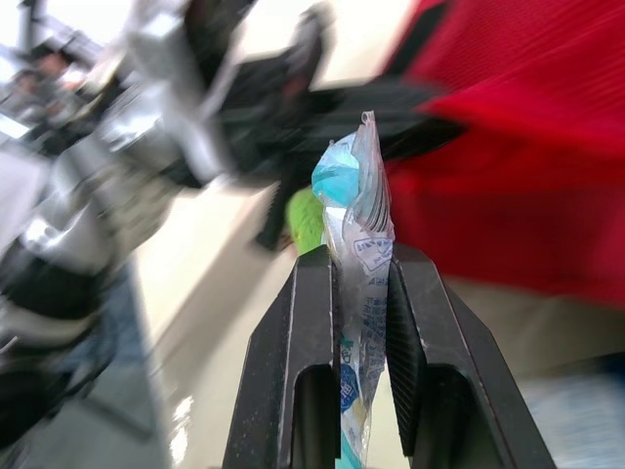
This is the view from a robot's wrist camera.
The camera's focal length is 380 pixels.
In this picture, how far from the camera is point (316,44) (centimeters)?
16.1 centimeters
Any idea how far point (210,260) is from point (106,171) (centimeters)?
11.1 centimeters
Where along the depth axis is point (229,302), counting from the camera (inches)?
10.4 inches
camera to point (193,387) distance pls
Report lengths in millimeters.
253 millimeters
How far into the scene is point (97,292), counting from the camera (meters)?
0.246 meters
